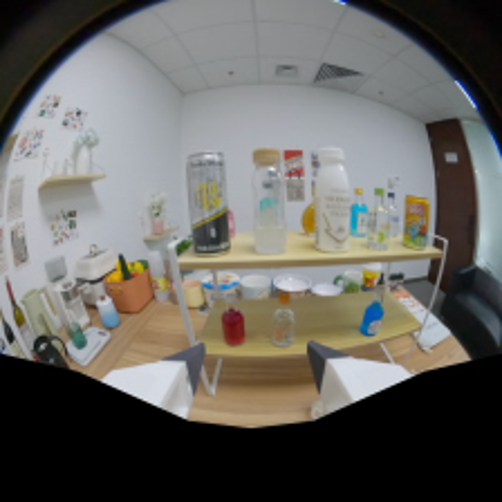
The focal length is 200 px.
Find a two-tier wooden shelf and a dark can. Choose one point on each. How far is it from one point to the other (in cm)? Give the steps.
Two-tier wooden shelf: at (337, 256), depth ≈ 24.5 cm
Dark can: at (209, 202), depth ≈ 24.7 cm
Difference in the image plane ≈ 18.4 cm
Depth difference = 24.7 - 24.5 = 0.2 cm
Total distance = sqrt(difference in the image plane^2 + depth difference^2) = sqrt(18.4^2 + 0.2^2) = 18.4 cm
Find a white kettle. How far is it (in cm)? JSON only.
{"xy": [95, 270], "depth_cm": 61.2}
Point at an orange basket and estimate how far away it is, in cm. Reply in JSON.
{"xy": [131, 290], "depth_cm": 63.4}
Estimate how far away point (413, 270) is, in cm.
211.0
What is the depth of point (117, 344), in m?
0.48
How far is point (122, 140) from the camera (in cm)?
91.6
